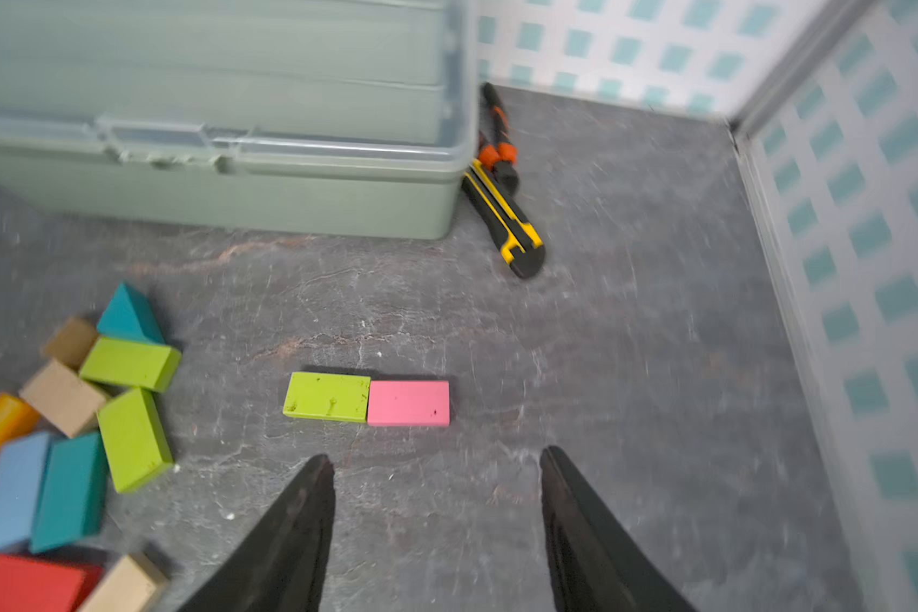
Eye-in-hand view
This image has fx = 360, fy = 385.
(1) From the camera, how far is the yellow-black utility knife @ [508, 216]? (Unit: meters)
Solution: The yellow-black utility knife @ [508, 216] sits about 0.35 meters away.
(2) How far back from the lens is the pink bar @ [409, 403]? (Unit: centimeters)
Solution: Around 27 centimeters.
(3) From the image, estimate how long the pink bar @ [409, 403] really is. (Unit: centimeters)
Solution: 6 centimeters, roughly.
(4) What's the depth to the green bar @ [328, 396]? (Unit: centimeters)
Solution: It's about 27 centimeters away.
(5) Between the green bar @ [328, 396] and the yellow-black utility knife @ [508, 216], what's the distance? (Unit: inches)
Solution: That's roughly 9 inches.
